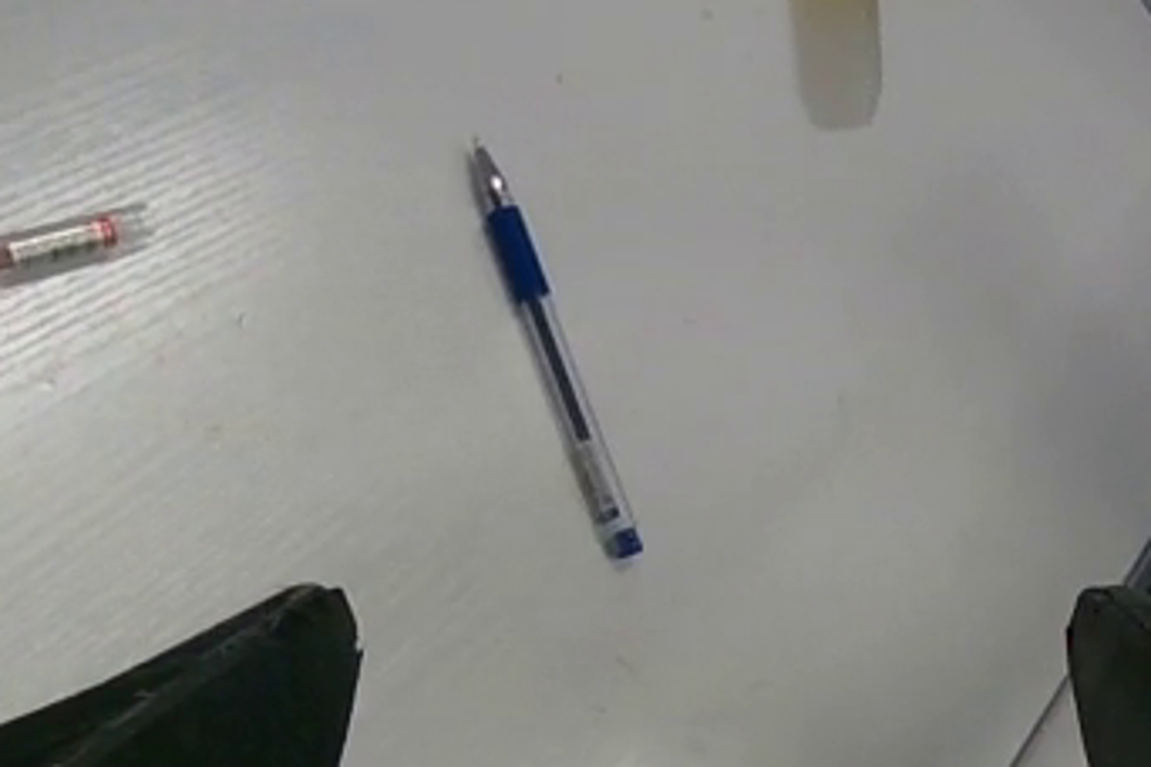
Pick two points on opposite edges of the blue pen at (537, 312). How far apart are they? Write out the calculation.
Real size ≈ 13.7 cm
Edge pixels: (475, 143), (628, 560)
Size in pixels = √((628 − 475)² + (560 − 143)²) = 444 px
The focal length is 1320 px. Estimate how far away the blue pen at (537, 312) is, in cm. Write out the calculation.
Distance = focal length × real size / size in pixels = 1320 × 13.7 / 444 = 40.7 cm
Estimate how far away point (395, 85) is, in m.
0.398
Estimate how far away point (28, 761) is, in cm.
9.2
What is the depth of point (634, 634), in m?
0.394
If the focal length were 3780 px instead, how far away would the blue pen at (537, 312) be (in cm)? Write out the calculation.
Distance = focal length × real size / size in pixels = 3780 × 13.7 / 444 = 116.6 cm
